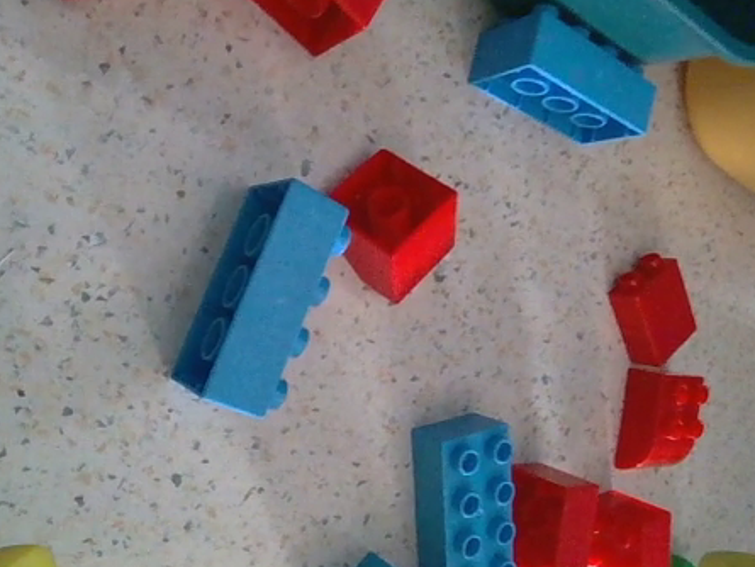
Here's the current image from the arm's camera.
<question>If the red lego at x=401, y=209 were shoved straight away from the long blue lego at x=540, y=65, which way would it slide in the camera's view, right or left?</question>
<answer>left</answer>
<question>A card covers exactly one half of the image, left or right. Which half must it be if the long blue lego at x=540, y=65 is showing?</question>
<answer>left</answer>
<question>If the picture were gradually cropped from its left side, which of the blue studded plastic brick at x=246, y=331 or the red lego at x=401, y=209 would survive longer?</question>
<answer>the red lego</answer>
<question>Looking from the bottom of the picture upward, is the long blue lego at x=540, y=65 seen earlier than the blue studded plastic brick at x=246, y=331?</question>
<answer>no</answer>
<question>Taking image rows numbered from the bottom, is the row of the long blue lego at x=540, y=65 minus the row of the blue studded plastic brick at x=246, y=331 negative or positive?</question>
<answer>positive</answer>
